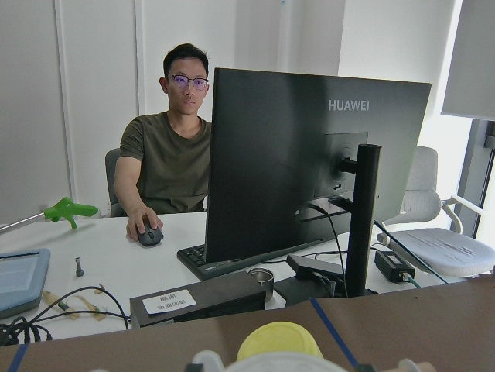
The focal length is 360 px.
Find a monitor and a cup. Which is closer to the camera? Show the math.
Monitor: pixel (286, 128), depth ~ 58.8 cm
Cup: pixel (261, 275), depth ~ 74.6 cm
Depths: 58.8 < 74.6
Closer: monitor
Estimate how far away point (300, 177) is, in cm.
63.6
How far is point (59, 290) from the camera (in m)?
0.740
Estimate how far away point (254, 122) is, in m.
0.555
